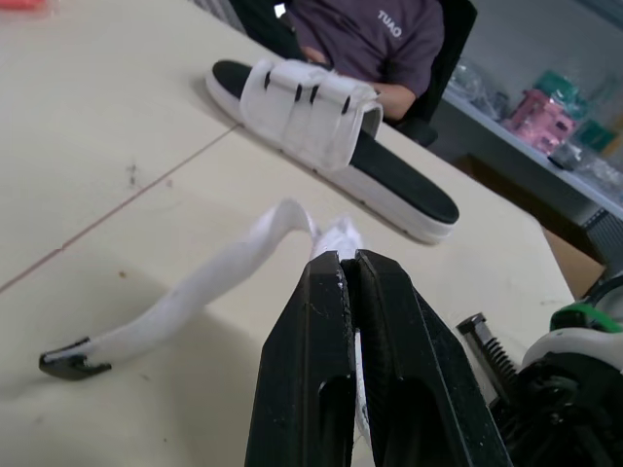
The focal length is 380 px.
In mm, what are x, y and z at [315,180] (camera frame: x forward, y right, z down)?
(335, 2, -46)

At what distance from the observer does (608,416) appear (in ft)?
0.507

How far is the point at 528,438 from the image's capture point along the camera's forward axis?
170 millimetres

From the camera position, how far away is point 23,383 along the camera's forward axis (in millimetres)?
130

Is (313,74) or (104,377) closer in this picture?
(104,377)

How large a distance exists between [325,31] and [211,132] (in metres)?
0.799

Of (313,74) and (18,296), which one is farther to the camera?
(313,74)

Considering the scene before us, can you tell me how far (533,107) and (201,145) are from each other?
52.42 inches

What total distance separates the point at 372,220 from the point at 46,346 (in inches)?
9.76

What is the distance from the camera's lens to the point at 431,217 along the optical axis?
1.081ft

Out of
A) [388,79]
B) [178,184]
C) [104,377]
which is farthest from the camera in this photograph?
[388,79]

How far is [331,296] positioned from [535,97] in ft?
4.889

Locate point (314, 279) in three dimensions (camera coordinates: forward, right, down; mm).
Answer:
(77, 0, 9)

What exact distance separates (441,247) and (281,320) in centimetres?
30.7

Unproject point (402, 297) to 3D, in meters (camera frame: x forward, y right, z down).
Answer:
(0.072, 0.017, 0.012)

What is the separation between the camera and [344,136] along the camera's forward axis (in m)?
0.322

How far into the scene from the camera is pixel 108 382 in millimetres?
143

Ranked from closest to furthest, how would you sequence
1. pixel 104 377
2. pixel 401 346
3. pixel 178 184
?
pixel 401 346 → pixel 104 377 → pixel 178 184

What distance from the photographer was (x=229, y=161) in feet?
0.963

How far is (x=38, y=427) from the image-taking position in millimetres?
124

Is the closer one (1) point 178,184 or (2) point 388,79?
(1) point 178,184

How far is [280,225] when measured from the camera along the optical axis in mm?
137

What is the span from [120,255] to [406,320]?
163mm
